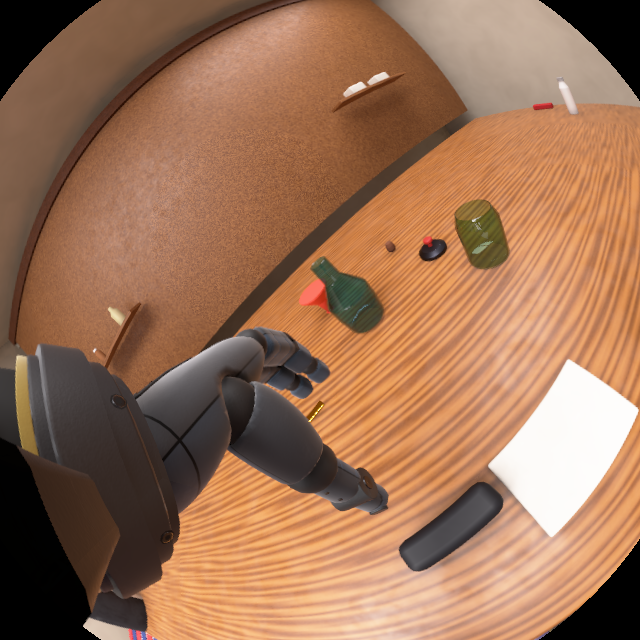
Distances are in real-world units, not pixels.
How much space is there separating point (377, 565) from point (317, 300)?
0.60m

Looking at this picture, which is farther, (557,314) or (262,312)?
(262,312)

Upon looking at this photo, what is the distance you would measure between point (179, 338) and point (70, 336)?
109.1 centimetres

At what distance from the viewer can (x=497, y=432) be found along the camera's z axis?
0.704 ft

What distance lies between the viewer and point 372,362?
457mm

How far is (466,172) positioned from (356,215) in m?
0.63

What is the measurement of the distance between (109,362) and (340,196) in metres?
2.09

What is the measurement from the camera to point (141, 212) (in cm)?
106.8

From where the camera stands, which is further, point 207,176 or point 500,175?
point 207,176

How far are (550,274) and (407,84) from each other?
2.10m

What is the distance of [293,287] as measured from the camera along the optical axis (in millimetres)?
1070

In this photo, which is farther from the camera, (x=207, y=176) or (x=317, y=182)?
(x=317, y=182)

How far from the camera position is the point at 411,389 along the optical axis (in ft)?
1.17

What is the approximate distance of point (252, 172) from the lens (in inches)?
47.44

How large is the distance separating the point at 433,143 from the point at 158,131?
9.600 ft

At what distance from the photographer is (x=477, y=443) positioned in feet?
0.74

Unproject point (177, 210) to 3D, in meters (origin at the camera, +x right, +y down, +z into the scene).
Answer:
(-0.883, -0.679, 1.151)

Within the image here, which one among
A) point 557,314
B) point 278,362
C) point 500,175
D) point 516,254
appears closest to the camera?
point 278,362

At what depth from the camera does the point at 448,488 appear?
212 mm

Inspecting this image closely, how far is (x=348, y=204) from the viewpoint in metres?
2.18

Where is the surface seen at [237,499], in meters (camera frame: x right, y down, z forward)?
(-0.200, 0.436, 0.425)

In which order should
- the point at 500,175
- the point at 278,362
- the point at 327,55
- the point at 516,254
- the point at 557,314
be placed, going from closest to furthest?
the point at 278,362 → the point at 557,314 → the point at 516,254 → the point at 500,175 → the point at 327,55

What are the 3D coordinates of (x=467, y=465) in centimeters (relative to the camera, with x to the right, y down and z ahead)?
(18.8, 18.6, 21.6)
